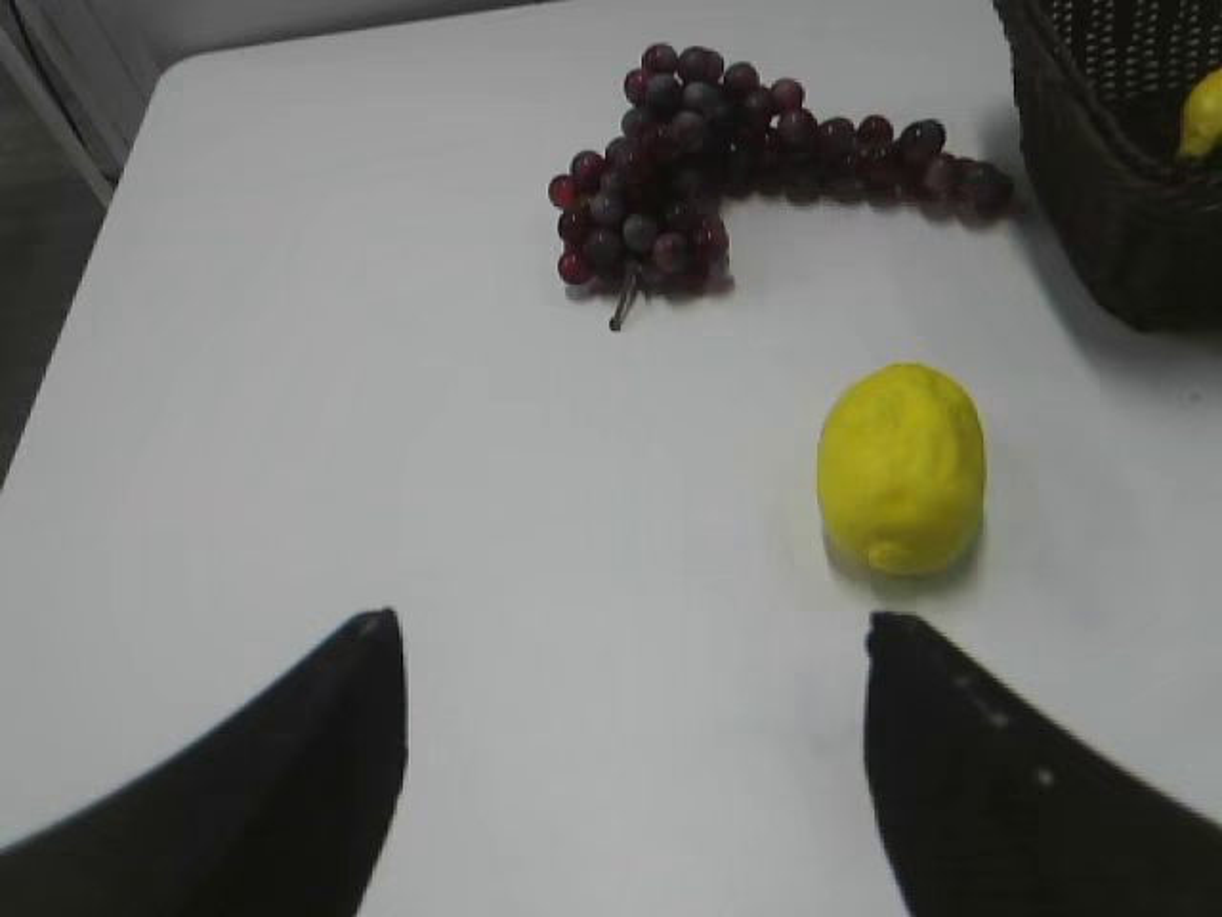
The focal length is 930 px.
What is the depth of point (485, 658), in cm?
35.7
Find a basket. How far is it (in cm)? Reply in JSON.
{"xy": [1117, 172], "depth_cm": 35.5}
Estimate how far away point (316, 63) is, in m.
0.591
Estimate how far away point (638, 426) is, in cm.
41.7
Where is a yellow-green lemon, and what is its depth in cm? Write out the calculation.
Position in the image: (904, 469)
Opposite edges: (901, 363), (901, 579)
Span in the image = 579 - 363 = 216 px
Actual span ≈ 8.1 cm
Depth = focal length * actual span / span in the image = 930 * 8.1 / 216 = 34.9 cm
